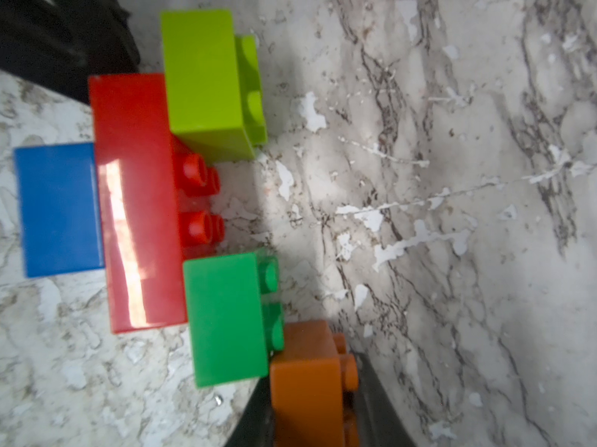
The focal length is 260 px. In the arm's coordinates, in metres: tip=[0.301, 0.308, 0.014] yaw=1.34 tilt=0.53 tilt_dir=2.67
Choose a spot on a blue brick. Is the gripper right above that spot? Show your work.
Blue brick: pixel (59, 208)
Spot straight below the gripper: (312, 371)
Gap right in the picture ≈ -0.073 m
Gap up in the picture ≈ 0.053 m
Picture right, in the arm's axes = (cos(yaw), sin(yaw)) = (cos(1.34), sin(1.34)) = (0.229, 0.973)
Picture up, in the arm's axes = (-sin(yaw), cos(yaw)) = (-0.973, 0.229)
Move = gap right × picture right + gap up × picture up = -0.073 × (0.229, 0.973) + 0.053 × (-0.973, 0.229) = (-0.068, -0.059) m
Target = tip + move = (0.301, 0.308) + (-0.068, -0.059) = (0.233, 0.249) m
Distance to move = √((-0.068)² + (-0.059)²) = 0.090 m
Lined up (within 0.02 m)? 0.090 ≥ 0.02, so no
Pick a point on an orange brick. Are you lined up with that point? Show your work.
Orange brick: pixel (307, 389)
Spot straight below the gripper: (312, 371)
Gap right in the picture ≈ -0.005 m
Gap up in the picture ≈ 0.007 m, ignoring height (the point only appears below the landing spot because of the viewpoint)
Picture right, in the arm's axes = (cos(yaw), sin(yaw)) = (cos(1.34), sin(1.34)) = (0.229, 0.973)
Picture up, in the arm's axes = (-sin(yaw), cos(yaw)) = (-0.973, 0.229)
Move = gap right × picture right + gap up × picture up = -0.005 × (0.229, 0.973) + 0.007 × (-0.973, 0.229) = (-0.008, -0.003) m
Target = tip + move = (0.301, 0.308) + (-0.008, -0.003) = (0.293, 0.305) m
Distance to move = √((-0.008)² + (-0.003)²) = 0.009 m
Lined up (within 0.02 m)? 0.009 < 0.02, so yes
